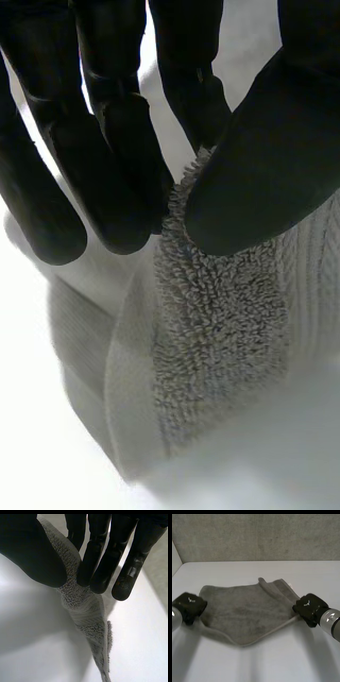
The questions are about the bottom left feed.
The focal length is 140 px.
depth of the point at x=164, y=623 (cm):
56.4
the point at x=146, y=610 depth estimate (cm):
53.0
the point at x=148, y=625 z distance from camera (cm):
50.3
